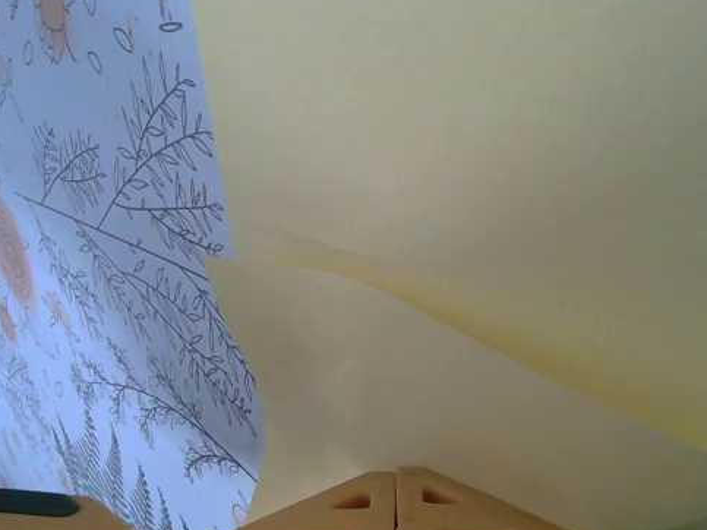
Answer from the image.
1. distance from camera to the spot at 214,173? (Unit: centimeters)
10.8 centimeters from the camera.
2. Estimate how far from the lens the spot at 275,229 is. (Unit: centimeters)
I'd estimate 9.7 centimeters.
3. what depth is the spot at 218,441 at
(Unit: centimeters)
It's 13.9 centimeters away.
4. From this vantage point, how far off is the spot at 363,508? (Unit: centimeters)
Looks like 7.6 centimeters.
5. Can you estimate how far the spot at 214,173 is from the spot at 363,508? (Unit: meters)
That's roughly 0.065 meters.
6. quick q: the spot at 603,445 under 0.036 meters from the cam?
No.
